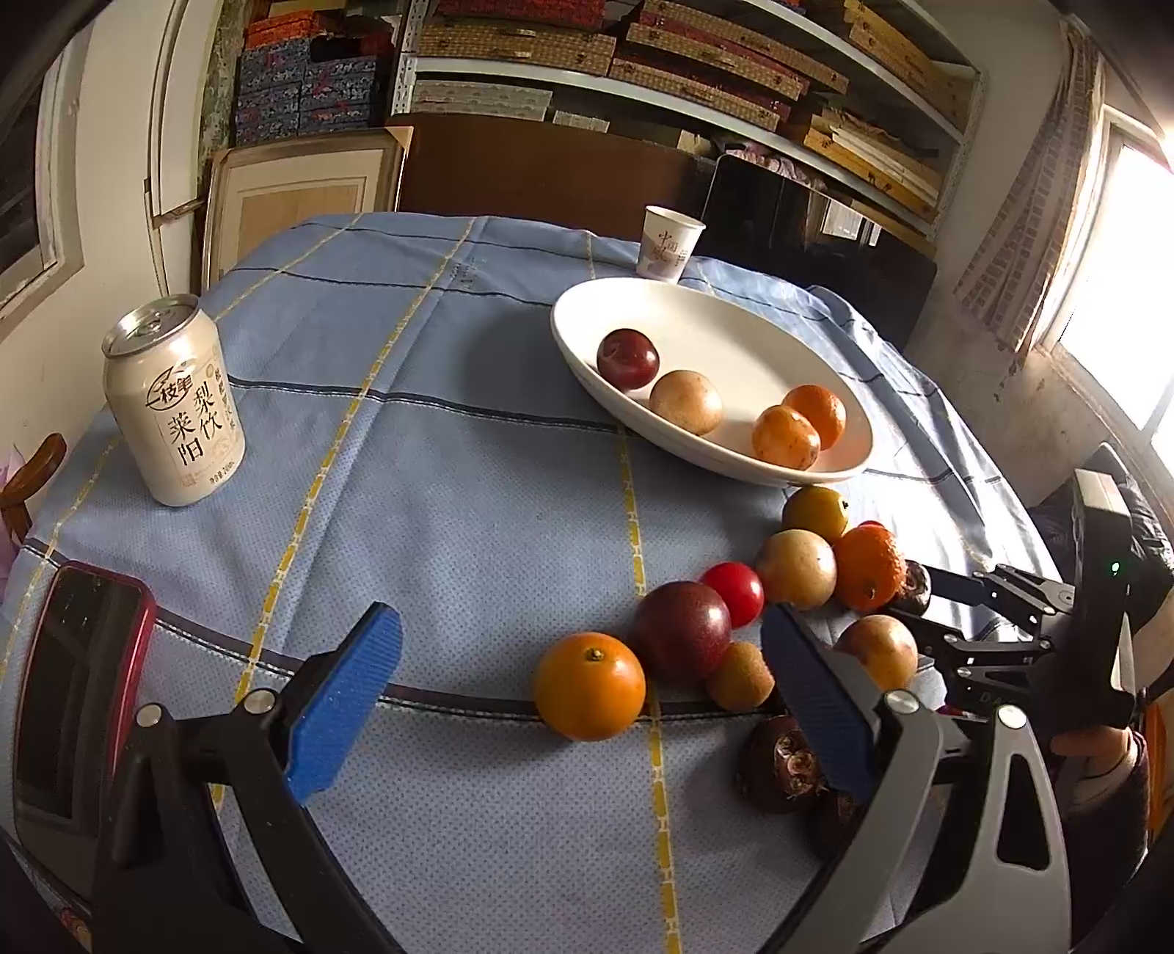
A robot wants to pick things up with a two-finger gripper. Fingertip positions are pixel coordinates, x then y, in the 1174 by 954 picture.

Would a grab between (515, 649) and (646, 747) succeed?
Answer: Yes

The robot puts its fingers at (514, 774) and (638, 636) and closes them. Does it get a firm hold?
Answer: No

